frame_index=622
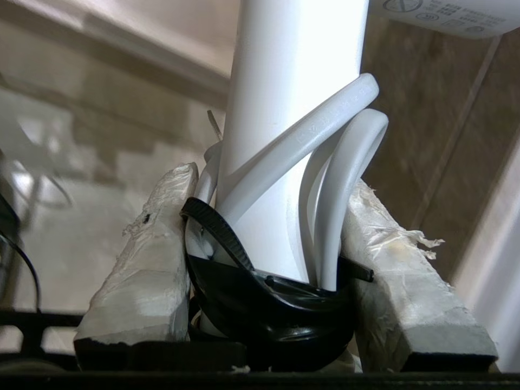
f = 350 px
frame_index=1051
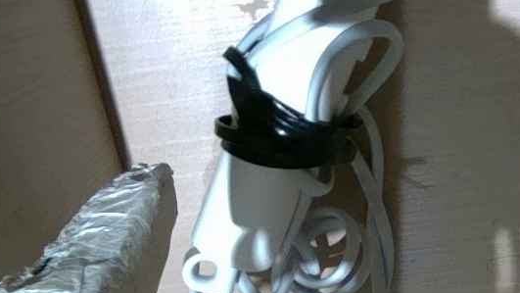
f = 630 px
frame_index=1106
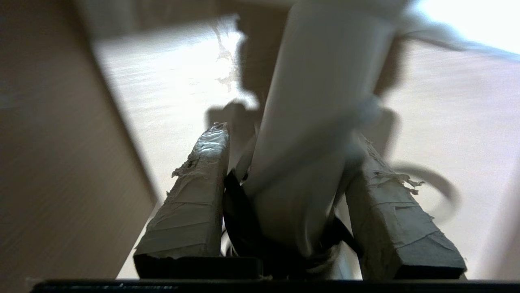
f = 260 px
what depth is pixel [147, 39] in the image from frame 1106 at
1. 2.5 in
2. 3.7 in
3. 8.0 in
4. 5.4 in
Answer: 4
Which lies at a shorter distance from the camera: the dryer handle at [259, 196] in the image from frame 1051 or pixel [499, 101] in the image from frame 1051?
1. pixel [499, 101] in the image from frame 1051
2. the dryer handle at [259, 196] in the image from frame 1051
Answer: 2
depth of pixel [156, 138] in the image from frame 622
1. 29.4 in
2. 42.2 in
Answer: 1
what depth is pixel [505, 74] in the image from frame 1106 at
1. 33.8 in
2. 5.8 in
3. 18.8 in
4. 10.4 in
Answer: 2
